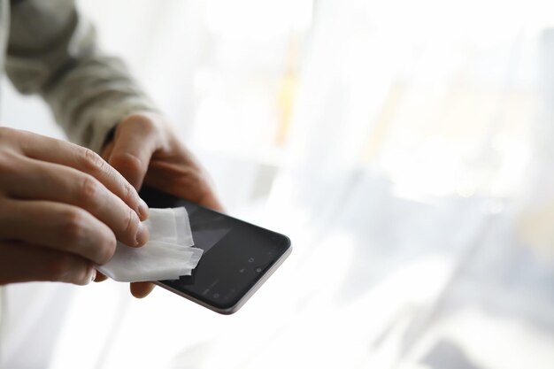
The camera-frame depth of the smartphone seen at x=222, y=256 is 48.0 centimetres.
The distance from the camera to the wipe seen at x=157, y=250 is 45.0 centimetres.
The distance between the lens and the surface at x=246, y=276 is 46.3 centimetres.
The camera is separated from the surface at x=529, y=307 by 59.9 centimetres.
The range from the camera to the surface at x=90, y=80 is 59.9 centimetres.
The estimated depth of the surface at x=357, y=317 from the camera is 62.4 centimetres.
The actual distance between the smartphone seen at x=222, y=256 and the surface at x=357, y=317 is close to 19.3 centimetres.
